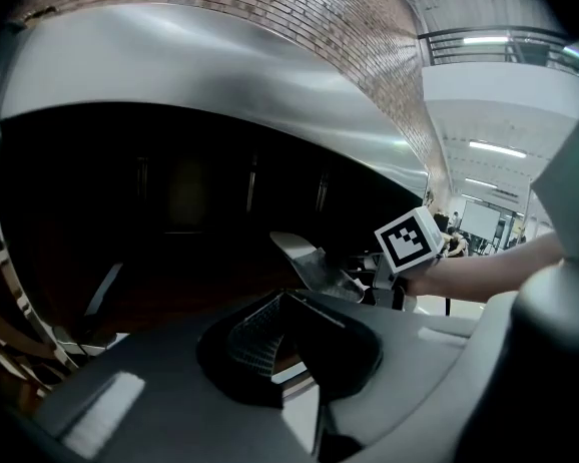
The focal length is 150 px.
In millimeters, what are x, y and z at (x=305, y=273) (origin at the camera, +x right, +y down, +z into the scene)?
(35, 94, 337)

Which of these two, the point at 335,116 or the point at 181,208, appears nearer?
the point at 335,116

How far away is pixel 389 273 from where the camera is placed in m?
0.205

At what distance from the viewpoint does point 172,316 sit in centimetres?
17.0

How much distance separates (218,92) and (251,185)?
1.564 feet

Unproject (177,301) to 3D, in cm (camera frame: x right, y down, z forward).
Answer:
(-17.7, 11.6, 19.9)

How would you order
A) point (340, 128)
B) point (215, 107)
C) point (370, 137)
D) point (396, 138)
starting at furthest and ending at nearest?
point (396, 138) → point (370, 137) → point (340, 128) → point (215, 107)

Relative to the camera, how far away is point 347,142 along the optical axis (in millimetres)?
126

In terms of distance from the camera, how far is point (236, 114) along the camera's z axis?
7.4 cm

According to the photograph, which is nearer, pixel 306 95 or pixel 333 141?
pixel 306 95

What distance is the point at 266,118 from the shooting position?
8.4 centimetres

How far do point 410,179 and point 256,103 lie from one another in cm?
31.4

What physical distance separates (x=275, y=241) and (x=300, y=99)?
364mm

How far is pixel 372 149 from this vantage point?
5.90 inches

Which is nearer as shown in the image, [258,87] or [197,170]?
[258,87]

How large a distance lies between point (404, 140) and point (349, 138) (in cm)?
15.5

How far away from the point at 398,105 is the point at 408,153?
60.90 inches

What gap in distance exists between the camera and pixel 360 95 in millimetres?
114

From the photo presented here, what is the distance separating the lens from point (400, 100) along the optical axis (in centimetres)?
99.3

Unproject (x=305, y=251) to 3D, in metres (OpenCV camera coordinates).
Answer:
(0.042, 0.053, 0.405)

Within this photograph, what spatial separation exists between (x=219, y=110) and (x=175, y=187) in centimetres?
45.8

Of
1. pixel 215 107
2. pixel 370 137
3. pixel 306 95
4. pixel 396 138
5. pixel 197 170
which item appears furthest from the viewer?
pixel 197 170

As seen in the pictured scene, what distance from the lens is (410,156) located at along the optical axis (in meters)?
0.220
